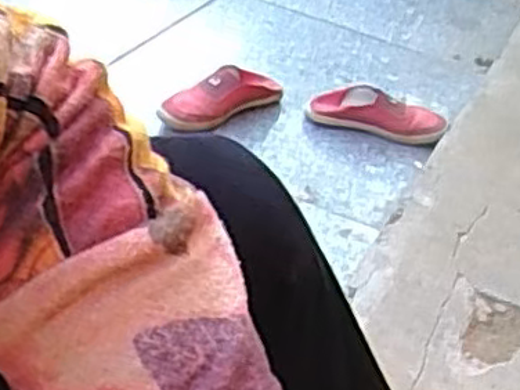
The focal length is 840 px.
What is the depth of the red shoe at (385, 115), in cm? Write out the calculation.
Edges: (312, 99), (447, 128)
True span parallel to the image plane: about 23.8 cm
Span in the image = sqrt((447 - 312)^2 + (128 - 99)^2) = 138 px
Distance from the camera = focal length * true span / span in the image = 840 * 23.8 / 138 = 144.9 cm
